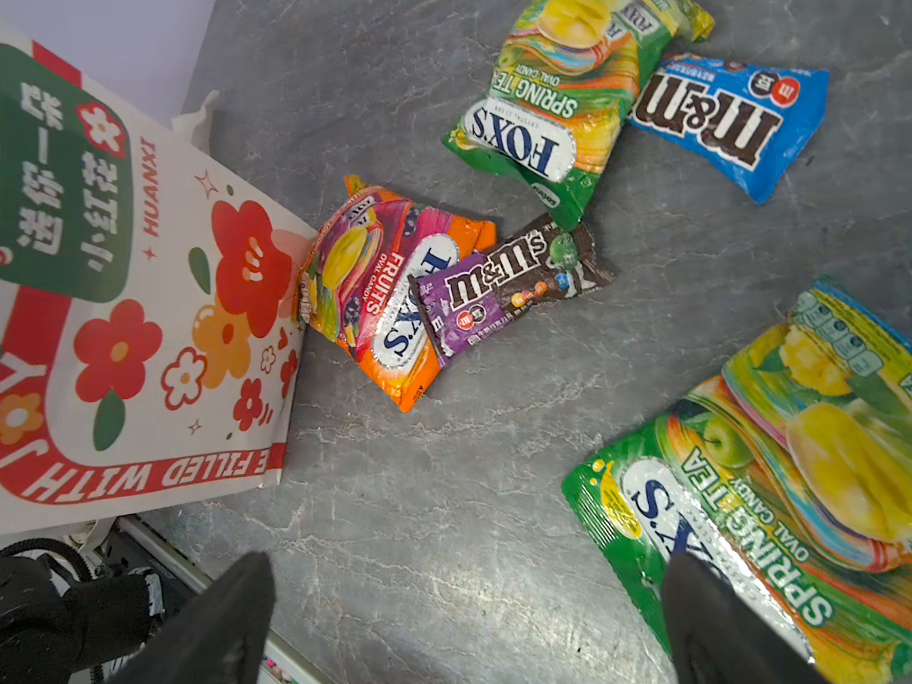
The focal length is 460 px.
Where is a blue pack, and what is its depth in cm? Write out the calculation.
Pixel: (745, 114)
Edges: (666, 57), (804, 145)
Size in pixels = sqrt((804 - 666)^2 + (145 - 57)^2) = 164 px
Real size ≈ 8.5 cm
Distance from the camera = focal length * real size / size in pixels = 460 * 8.5 / 164 = 23.8 cm
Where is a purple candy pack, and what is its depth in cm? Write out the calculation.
Pixel: (542, 266)
Edges: (424, 323), (592, 238)
Size in pixels = sqrt((592 - 424)^2 + (323 - 238)^2) = 188 px
Real size ≈ 11.7 cm
Distance from the camera = focal length * real size / size in pixels = 460 * 11.7 / 188 = 28.6 cm
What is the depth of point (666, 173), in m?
0.273
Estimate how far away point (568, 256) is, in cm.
28.0
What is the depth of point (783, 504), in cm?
18.5
